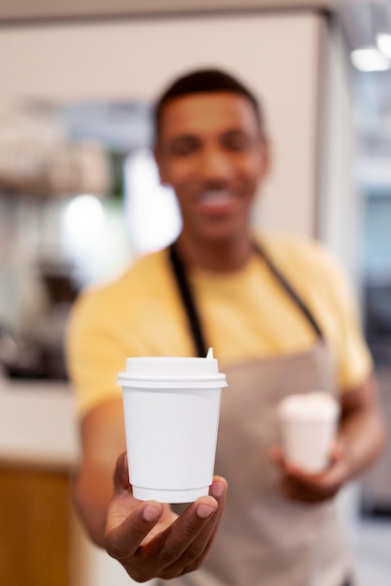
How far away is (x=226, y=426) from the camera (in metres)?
0.50

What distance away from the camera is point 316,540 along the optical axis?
1.85 feet

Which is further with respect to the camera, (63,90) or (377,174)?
(377,174)

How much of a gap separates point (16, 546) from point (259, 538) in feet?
0.62

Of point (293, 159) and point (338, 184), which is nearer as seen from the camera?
point (293, 159)

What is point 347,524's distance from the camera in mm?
1217

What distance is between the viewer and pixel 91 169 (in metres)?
0.88

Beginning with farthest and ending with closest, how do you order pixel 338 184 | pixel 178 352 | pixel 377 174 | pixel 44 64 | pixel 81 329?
1. pixel 377 174
2. pixel 338 184
3. pixel 44 64
4. pixel 81 329
5. pixel 178 352

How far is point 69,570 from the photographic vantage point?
0.33 metres

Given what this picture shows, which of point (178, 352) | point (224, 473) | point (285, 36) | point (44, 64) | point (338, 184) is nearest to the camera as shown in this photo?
point (224, 473)

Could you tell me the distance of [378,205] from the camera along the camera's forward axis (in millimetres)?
2150

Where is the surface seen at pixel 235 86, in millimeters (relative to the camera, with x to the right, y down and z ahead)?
(24, -127, 409)

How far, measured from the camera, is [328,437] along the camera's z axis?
62 centimetres

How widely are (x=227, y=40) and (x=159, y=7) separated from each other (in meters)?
0.11

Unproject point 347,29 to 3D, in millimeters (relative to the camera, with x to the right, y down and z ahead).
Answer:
(116, -200, 507)

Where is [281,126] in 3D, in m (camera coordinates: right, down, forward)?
(0.11, -0.21, 0.84)

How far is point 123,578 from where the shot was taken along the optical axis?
0.23 m

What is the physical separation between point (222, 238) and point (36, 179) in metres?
0.51

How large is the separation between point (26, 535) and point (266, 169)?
393 mm

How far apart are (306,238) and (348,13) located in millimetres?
396

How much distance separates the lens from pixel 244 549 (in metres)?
0.45

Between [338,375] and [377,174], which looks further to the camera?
[377,174]

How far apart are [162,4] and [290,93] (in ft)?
0.68
